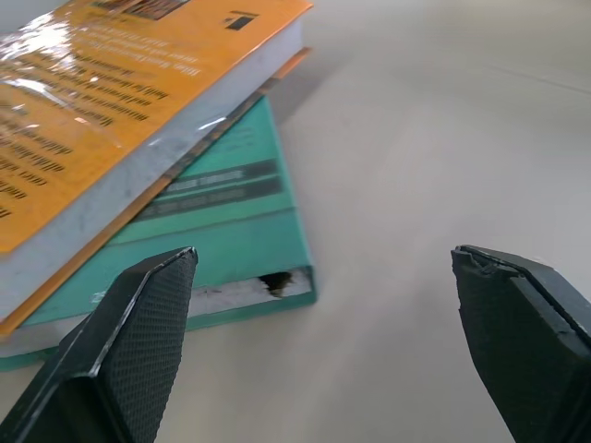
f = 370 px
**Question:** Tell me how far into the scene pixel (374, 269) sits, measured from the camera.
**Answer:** 15.0 cm

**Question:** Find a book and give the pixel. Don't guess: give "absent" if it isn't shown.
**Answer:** (112, 111)

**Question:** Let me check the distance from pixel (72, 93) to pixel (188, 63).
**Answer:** 5.9 cm

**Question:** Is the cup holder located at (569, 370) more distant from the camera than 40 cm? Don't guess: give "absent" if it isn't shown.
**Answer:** absent

